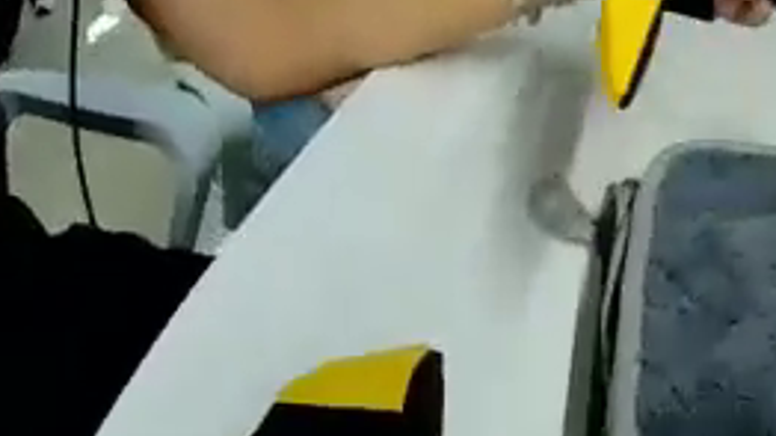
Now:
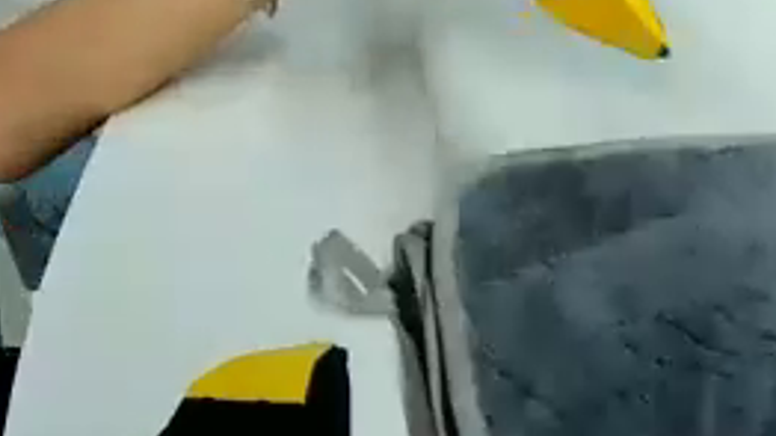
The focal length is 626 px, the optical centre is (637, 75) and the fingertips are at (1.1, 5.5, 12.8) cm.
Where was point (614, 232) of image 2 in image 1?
out of view
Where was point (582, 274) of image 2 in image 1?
[750, 238]
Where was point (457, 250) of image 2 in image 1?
[655, 206]
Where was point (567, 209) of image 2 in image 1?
[751, 190]
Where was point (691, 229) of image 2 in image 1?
out of view
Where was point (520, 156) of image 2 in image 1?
[724, 143]
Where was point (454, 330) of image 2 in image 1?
[637, 254]
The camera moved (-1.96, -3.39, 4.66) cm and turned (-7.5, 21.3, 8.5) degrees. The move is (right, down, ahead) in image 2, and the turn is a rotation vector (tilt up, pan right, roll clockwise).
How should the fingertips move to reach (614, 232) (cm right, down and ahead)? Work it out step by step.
In image 1: out of view, so can't triangulate
Depth: about 21.0 cm
Right of the camera = (x - centre x) * depth / focal length = (614 - 637) * 21.0 / 626 = -0.8 cm
Down from the camera = (y - centre y) * depth / focal length = (232 - 75) * 21.0 / 626 = 5.3 cm
Offset = (right, down, depth) - fingertips = (-0.8, 5.3, 21.0) - (1.1, 5.5, 12.8) = (-1.9, -0.2, 8.2) cm
Between the fingers? no
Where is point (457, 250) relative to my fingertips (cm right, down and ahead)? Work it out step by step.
In image 1: (655, 206)
Lens distortion: too large to triangulate
Depth: about 19.3 cm
Right of the camera: about -5.9 cm
Down from the camera: about 5.7 cm
Offset = (right, down, depth) - fingertips = (-5.9, 5.7, 19.3) - (1.1, 5.5, 12.8) = (-7.0, 0.2, 6.5) cm
Between the fingers? no
